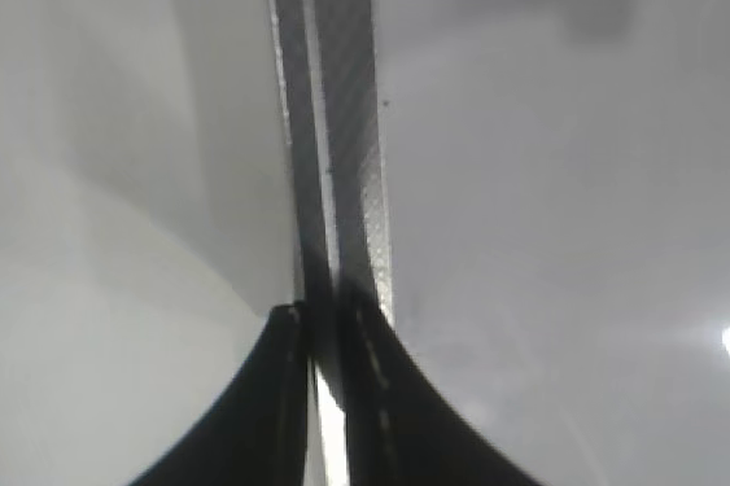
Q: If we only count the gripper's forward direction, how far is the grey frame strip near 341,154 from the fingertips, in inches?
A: Close to 0.8 in.
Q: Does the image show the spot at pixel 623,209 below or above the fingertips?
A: The spot at pixel 623,209 appears above the fingertips in the image.
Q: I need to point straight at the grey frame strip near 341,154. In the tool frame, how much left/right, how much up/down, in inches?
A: The gripper should go 0.1 in right and 1.4 in up.
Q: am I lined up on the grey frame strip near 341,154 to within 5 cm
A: yes
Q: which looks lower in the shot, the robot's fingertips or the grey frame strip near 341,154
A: In the shot, the robot's fingertips appear lower than the grey frame strip near 341,154.
